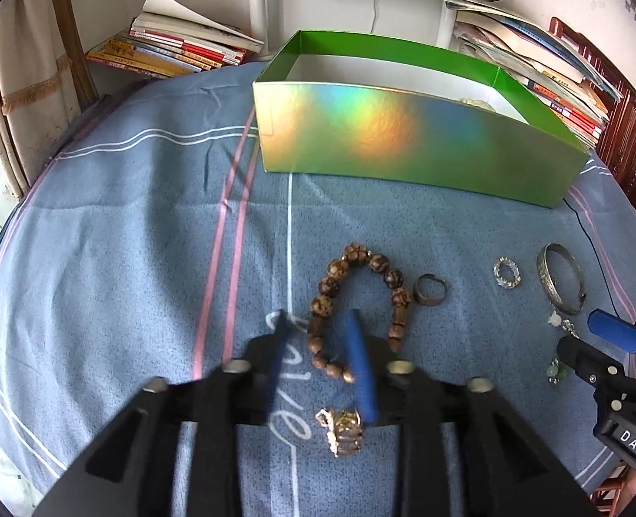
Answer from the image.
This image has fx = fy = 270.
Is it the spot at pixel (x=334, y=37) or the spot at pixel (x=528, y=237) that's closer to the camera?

spot at pixel (x=528, y=237)

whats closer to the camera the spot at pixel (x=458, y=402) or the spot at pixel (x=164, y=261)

spot at pixel (x=458, y=402)

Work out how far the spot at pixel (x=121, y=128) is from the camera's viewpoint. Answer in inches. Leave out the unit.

9.9

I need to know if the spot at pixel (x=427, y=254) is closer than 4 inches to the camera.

no

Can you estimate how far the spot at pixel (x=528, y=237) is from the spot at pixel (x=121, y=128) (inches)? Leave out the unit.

18.3

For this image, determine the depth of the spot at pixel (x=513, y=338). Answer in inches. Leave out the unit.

4.9

